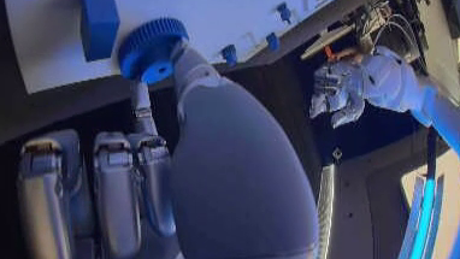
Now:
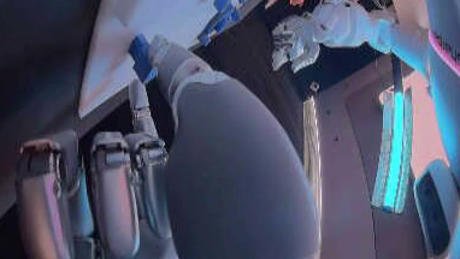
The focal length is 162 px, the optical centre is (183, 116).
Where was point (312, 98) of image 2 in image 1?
[332, 165]
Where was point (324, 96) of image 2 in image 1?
[345, 167]
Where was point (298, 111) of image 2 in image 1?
[315, 175]
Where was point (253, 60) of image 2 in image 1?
[280, 110]
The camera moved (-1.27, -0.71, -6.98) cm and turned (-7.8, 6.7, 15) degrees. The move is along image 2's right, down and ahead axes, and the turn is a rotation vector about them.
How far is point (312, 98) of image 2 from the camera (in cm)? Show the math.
Same point in image 1: (332, 165)
Lens distortion: too large to triangulate
Depth by eye ≈ 237.1 cm
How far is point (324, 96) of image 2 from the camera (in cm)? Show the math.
Same point in image 1: (345, 167)
Lens distortion: too large to triangulate
Depth by eye ≈ 210.9 cm
